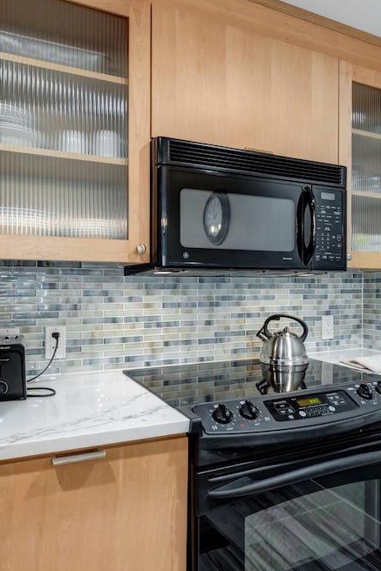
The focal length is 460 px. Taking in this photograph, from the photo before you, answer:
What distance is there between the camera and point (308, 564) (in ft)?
4.52

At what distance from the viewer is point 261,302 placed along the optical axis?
2.15 metres

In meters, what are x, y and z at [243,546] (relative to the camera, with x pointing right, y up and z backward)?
(0.15, -0.74, -1.27)

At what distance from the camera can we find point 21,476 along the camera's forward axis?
1.06 meters

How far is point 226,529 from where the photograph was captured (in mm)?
1244

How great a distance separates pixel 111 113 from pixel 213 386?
98cm

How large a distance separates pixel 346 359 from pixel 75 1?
1750mm

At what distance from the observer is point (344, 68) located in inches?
75.3

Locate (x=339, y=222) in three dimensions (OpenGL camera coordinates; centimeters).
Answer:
(59, 25, -179)

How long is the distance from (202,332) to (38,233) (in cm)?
86

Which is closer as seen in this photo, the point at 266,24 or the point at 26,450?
the point at 26,450

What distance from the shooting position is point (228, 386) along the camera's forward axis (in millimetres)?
1581

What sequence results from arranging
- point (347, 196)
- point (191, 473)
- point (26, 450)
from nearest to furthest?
point (26, 450)
point (191, 473)
point (347, 196)

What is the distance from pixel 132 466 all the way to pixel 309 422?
0.54 metres

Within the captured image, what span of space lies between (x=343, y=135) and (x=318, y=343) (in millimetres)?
1003

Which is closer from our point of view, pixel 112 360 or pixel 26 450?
pixel 26 450

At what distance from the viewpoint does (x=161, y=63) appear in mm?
1567

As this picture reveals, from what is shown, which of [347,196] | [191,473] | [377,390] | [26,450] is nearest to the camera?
[26,450]

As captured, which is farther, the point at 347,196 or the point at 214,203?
the point at 347,196

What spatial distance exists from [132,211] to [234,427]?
0.77 m

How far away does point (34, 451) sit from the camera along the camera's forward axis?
41.3 inches

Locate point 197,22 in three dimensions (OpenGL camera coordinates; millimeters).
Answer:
(26, 919, -1625)

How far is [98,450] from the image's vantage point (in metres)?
1.12
